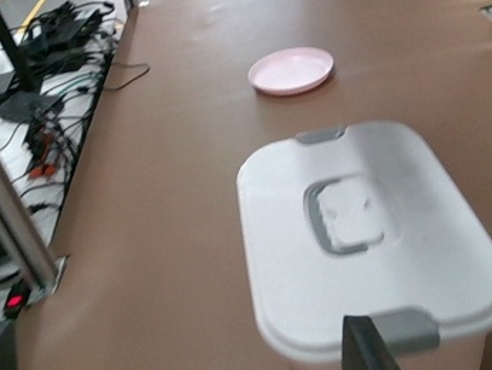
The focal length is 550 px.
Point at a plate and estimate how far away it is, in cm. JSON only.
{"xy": [286, 71], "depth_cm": 121.7}
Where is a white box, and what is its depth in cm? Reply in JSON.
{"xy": [361, 228], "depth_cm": 57.5}
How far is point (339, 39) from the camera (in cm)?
131.8
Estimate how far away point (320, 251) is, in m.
0.561
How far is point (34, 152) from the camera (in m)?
1.152
